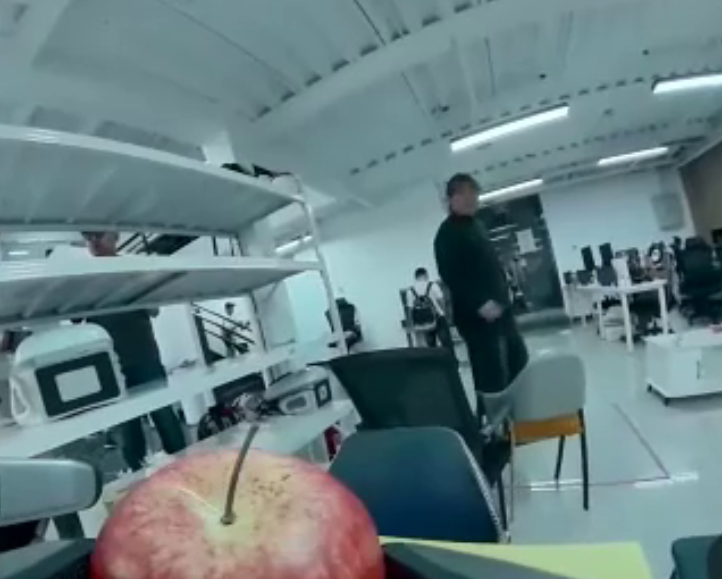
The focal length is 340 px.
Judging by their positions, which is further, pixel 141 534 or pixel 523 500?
pixel 523 500

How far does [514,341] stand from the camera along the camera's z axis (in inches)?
90.88

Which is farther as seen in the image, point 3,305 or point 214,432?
point 214,432

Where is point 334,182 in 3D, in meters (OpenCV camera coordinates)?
(-0.299, -1.402, 4.673)

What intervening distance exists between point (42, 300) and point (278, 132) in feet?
8.348

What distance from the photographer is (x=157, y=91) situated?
6.429 feet

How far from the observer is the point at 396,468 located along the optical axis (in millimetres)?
749

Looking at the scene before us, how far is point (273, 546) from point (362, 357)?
44.79 inches

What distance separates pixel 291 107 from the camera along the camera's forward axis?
9.263 ft

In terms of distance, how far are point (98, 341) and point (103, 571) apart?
39.90 inches

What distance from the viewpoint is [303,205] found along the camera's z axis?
2164 mm

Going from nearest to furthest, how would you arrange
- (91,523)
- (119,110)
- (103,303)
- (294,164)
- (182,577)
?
(182,577) < (91,523) < (103,303) < (119,110) < (294,164)

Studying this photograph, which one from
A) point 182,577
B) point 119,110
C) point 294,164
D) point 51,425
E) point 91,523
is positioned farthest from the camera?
point 294,164

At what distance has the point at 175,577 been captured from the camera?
43 mm

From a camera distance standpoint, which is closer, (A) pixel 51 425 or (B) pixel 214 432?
(A) pixel 51 425

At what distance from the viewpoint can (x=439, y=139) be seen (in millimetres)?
4532

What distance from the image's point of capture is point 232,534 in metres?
0.055

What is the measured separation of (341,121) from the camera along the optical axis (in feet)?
11.474

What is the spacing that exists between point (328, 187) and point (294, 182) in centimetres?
250.3

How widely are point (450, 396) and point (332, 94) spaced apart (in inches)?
98.97

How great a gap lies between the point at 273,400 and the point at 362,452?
1245 millimetres

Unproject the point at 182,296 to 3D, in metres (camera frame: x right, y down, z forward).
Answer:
(-0.936, 0.003, 1.684)

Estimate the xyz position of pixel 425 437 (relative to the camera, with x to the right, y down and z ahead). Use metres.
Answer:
(0.165, 0.332, 0.782)
